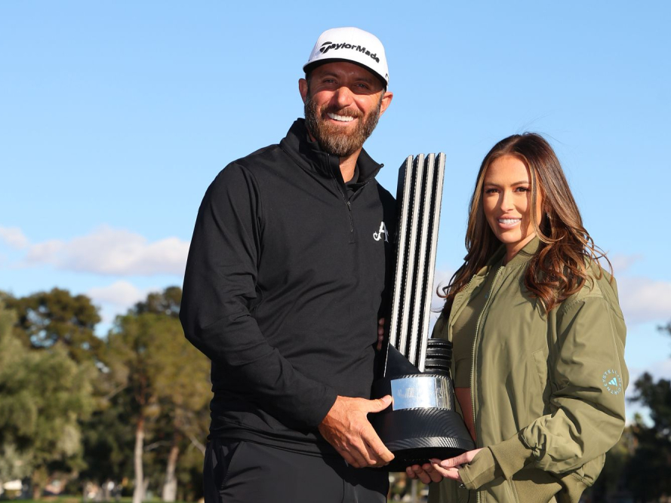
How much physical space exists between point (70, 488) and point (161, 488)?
1224 cm

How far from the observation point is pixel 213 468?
14.8 ft

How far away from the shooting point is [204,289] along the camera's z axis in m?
4.22

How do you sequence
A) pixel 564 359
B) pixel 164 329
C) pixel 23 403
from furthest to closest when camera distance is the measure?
pixel 164 329 > pixel 23 403 > pixel 564 359

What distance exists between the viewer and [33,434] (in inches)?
1588

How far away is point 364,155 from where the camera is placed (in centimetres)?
509

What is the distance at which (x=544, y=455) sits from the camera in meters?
4.11

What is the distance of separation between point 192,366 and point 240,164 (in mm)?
50539

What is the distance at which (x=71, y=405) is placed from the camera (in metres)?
42.1

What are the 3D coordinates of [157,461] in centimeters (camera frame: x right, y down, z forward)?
(-1265, 1491, 6341)

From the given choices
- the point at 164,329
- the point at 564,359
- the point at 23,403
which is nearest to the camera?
the point at 564,359

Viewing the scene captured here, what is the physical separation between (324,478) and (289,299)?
0.91 m

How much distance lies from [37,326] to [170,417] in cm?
2083

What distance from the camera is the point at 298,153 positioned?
4.86 m

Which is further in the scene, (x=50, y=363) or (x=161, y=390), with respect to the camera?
(x=161, y=390)

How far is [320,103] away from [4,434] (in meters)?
38.9

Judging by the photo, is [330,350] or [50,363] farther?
[50,363]

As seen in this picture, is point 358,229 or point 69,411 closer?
point 358,229

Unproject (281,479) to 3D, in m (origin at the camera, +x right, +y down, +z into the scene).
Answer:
(-0.27, 1.12, 4.36)

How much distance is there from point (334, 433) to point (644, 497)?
61.5 meters

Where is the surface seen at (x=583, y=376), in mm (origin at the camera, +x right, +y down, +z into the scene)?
(1143, 576, 4077)

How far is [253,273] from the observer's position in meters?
4.40

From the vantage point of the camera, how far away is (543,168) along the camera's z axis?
477 centimetres
